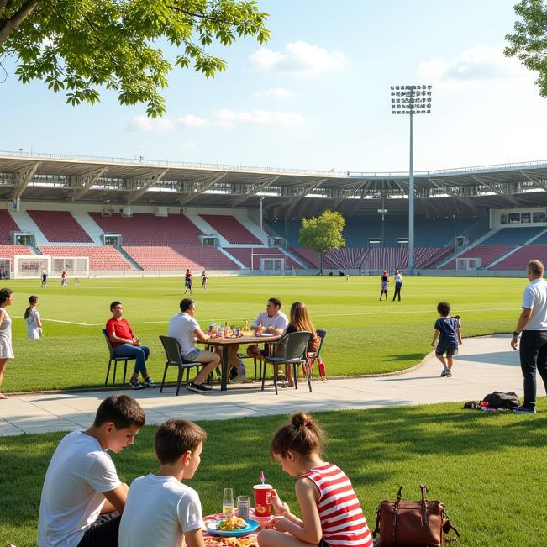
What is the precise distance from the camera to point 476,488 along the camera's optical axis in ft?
21.1

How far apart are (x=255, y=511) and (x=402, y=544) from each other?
41.4 inches

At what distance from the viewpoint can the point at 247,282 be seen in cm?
5806

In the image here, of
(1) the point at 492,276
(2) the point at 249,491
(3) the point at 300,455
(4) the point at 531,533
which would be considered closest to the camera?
(3) the point at 300,455

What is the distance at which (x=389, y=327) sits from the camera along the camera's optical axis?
74.3 feet

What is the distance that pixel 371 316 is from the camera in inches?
1075

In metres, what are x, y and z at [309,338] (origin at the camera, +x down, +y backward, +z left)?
(1.04, -12.49, -0.58)

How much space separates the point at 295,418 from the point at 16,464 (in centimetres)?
399

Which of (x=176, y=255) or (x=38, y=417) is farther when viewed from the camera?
(x=176, y=255)

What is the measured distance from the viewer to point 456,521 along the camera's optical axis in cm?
567

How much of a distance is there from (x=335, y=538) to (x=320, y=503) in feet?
0.86

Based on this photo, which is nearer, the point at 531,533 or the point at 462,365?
the point at 531,533

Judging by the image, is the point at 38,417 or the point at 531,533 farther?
the point at 38,417

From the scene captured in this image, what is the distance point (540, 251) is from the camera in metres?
78.0

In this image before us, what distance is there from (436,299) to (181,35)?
1201 inches

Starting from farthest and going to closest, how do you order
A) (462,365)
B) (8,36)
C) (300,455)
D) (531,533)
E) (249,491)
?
(462,365), (8,36), (249,491), (531,533), (300,455)

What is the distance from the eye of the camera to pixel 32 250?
71002mm

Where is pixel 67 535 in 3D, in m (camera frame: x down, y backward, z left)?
(1.55, -4.71, 1.21)

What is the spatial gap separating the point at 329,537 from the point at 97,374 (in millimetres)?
10004

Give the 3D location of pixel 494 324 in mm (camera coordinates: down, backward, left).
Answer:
(1555, -23340, -6699)

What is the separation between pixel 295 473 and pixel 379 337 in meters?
15.6

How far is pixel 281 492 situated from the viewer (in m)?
6.44

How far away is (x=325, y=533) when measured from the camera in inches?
181
